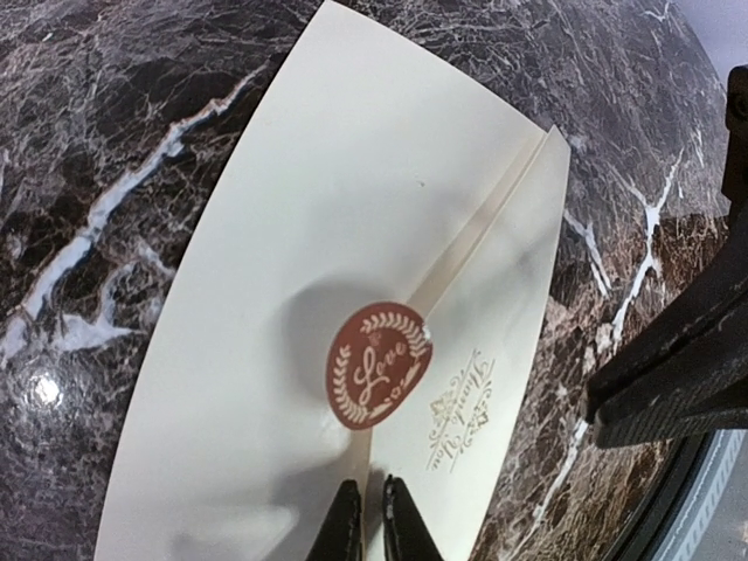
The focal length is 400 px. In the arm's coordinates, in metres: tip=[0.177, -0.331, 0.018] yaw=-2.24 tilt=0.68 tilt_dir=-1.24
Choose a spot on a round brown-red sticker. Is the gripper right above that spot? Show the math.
Round brown-red sticker: at (380, 351)
Spot straight below the gripper: (363, 486)
Gap right in the picture ≈ -0.003 m
Gap up in the picture ≈ 0.037 m
Picture right, in the arm's axes = (cos(yaw), sin(yaw)) = (cos(-2.24), sin(-2.24)) = (-0.620, -0.784)
Picture up, in the arm's axes = (-sin(yaw), cos(yaw)) = (0.784, -0.620)
Move = gap right × picture right + gap up × picture up = -0.003 × (-0.620, -0.784) + 0.037 × (0.784, -0.620) = (0.031, -0.021) m
Target = tip + move = (0.177, -0.331) + (0.031, -0.021) = (0.208, -0.352) m
Length of the move = √(0.031² + (-0.021)²) = 0.037 m
Lined up (within 0.02 m)? 0.037 ≥ 0.02, so no
